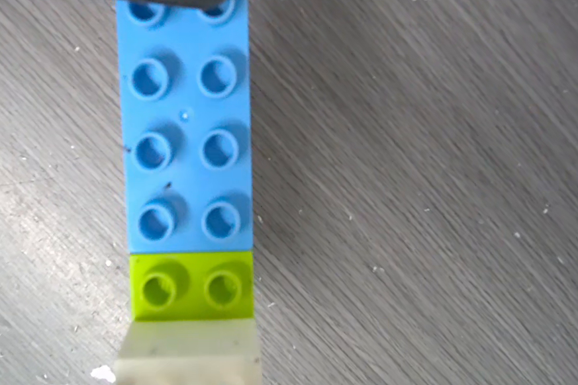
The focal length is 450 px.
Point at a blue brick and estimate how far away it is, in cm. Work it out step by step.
Location: (181, 47)
Edges: (121, 118), (250, 114)
Span in the image = √((250 - 121)² + (118 - 114)²) = 129 px
Real span ≈ 3.0 cm
Distance from the camera = focal length × real span / span in the image = 450 × 3.0 / 129 = 10.5 cm
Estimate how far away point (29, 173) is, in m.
0.188
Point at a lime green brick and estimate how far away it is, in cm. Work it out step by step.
Location: (185, 287)
Edges: (131, 288), (252, 285)
Span in the image = √((252 - 131)² + (288 - 285)²) = 121 px
Real span ≈ 2.9 cm
Distance from the camera = focal length × real span / span in the image = 450 × 2.9 / 121 = 10.8 cm
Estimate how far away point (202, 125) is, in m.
0.103
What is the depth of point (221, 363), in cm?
9.3
